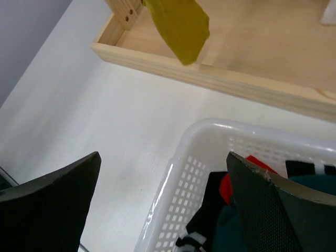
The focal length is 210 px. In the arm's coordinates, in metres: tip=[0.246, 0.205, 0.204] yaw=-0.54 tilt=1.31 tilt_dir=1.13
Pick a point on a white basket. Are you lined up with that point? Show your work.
White basket: at (210, 129)
Where the gripper would land if lowered straight down: (201, 184)
Gap right in the picture ≈ 0.024 m
Gap up in the picture ≈ 0.055 m
Picture right, in the arm's axes = (cos(yaw), sin(yaw)) = (cos(-0.54), sin(-0.54)) = (0.858, -0.514)
Picture up, in the arm's axes = (-sin(yaw), cos(yaw)) = (0.514, 0.858)
Move = gap right × picture right + gap up × picture up = 0.024 × (0.858, -0.514) + 0.055 × (0.514, 0.858) = (0.049, 0.035) m
Target = tip + move = (0.246, 0.205) + (0.049, 0.035) = (0.295, 0.240) m
Distance to move = √(0.049² + 0.035²) = 0.060 m
Lined up (within 0.02 m)? 0.060 ≥ 0.02, so no
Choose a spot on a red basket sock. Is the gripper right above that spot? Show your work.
Red basket sock: at (226, 189)
Where the gripper would land if lowered straight down: (201, 184)
Gap right in the picture ≈ 0.031 m
Gap up in the picture ≈ -0.006 m
Picture right, in the arm's axes = (cos(yaw), sin(yaw)) = (cos(-0.54), sin(-0.54)) = (0.858, -0.514)
Picture up, in the arm's axes = (-sin(yaw), cos(yaw)) = (0.514, 0.858)
Move = gap right × picture right + gap up × picture up = 0.031 × (0.858, -0.514) + (-0.006) × (0.514, 0.858) = (0.024, -0.021) m
Target = tip + move = (0.246, 0.205) + (0.024, -0.021) = (0.270, 0.184) m
Distance to move = √(0.024² + (-0.021)²) = 0.032 m
Lined up (within 0.02 m)? 0.032 ≥ 0.02, so no
